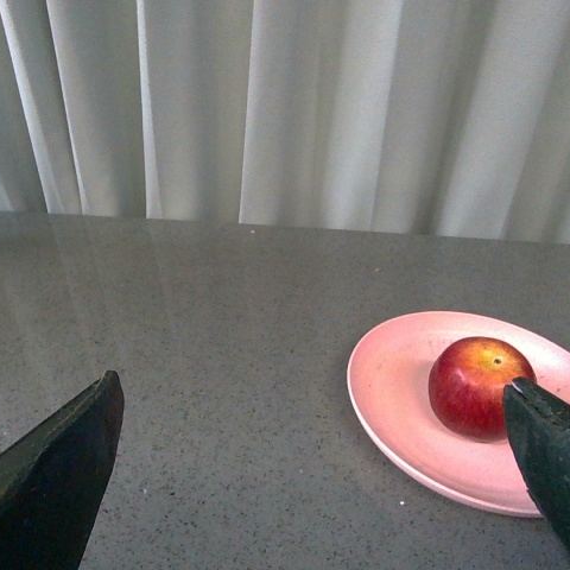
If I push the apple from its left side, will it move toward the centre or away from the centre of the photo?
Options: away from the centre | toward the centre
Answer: away from the centre
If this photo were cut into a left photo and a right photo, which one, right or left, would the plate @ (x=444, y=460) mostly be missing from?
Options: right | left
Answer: left
